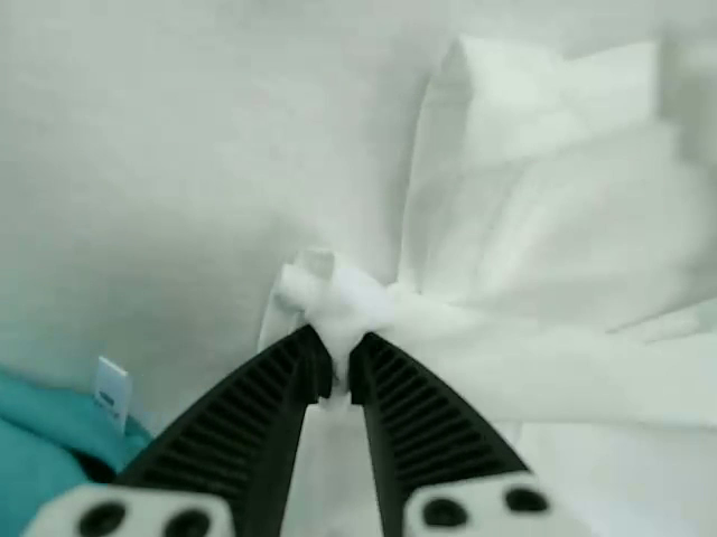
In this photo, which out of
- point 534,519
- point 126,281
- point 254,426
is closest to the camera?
point 534,519

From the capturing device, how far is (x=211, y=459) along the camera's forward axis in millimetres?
86

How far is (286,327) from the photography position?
12.5cm

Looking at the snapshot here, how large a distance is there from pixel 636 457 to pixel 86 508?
0.139 m

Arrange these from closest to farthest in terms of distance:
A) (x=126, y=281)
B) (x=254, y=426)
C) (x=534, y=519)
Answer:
1. (x=534, y=519)
2. (x=254, y=426)
3. (x=126, y=281)

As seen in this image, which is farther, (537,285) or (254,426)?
(537,285)

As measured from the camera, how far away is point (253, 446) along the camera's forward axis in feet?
0.293

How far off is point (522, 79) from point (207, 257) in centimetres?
7.7

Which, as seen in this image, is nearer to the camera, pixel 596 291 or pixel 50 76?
pixel 50 76

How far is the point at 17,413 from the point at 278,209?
66 mm

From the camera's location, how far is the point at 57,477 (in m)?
0.095

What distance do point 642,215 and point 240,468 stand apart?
97mm

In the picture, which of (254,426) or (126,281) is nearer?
(254,426)

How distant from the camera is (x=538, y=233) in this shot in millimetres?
113

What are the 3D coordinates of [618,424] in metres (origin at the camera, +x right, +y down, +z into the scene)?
(0.071, 0.042, 0.138)

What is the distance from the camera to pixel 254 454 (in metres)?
0.088

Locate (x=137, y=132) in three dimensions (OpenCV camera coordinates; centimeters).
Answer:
(-4.5, -2.8, 10.4)

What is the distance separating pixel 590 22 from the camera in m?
0.097

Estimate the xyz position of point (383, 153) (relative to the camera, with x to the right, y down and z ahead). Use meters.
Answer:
(0.005, -0.024, 0.106)

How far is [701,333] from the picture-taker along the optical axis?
12.5 centimetres

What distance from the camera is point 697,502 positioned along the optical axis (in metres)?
0.153

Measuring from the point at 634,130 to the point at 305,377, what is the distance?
0.291ft

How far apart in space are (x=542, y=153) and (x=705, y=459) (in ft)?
0.350
